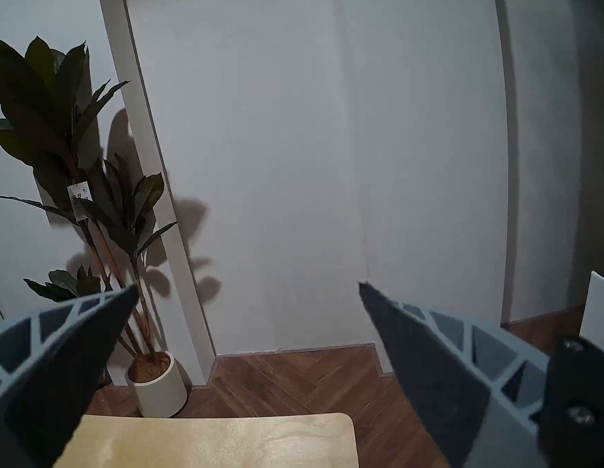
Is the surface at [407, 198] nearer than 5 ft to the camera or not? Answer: yep
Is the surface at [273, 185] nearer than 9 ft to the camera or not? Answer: yep
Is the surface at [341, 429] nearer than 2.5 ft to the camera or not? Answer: yep
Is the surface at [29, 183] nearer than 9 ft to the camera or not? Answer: yep
